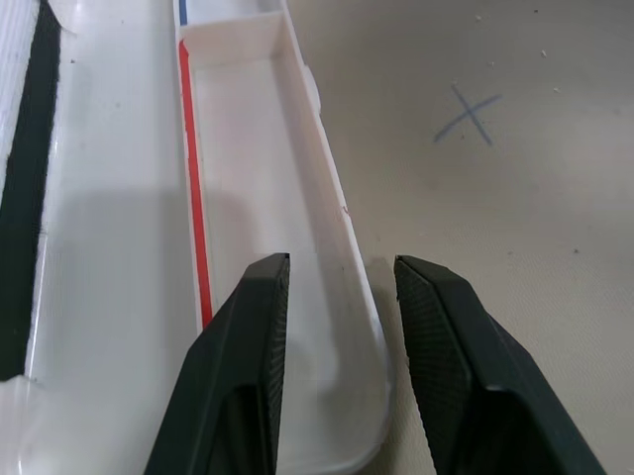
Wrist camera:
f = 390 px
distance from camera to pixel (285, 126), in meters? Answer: Close to 0.136 meters.
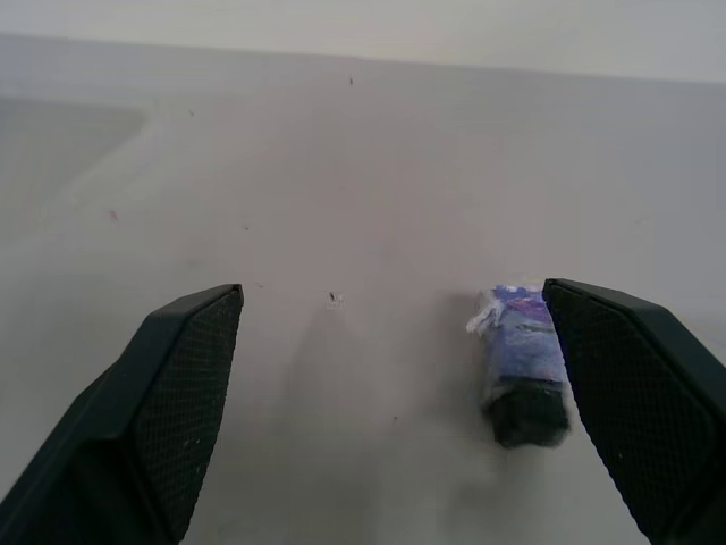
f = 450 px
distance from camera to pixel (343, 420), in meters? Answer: Close to 0.119 meters.
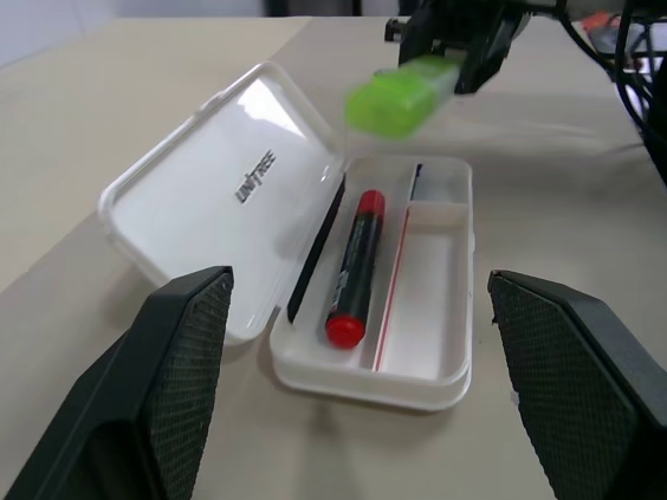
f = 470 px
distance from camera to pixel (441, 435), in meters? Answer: Close to 0.183 meters.
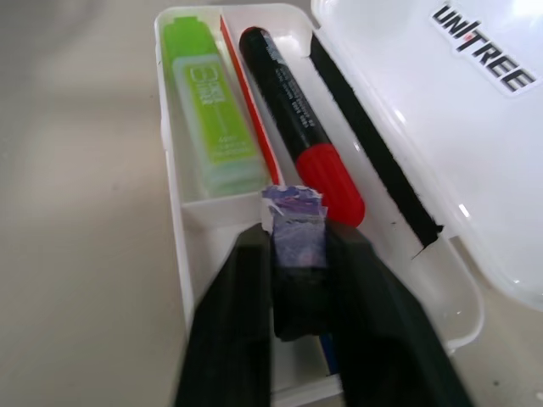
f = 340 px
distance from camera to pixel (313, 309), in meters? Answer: Close to 0.077 meters.
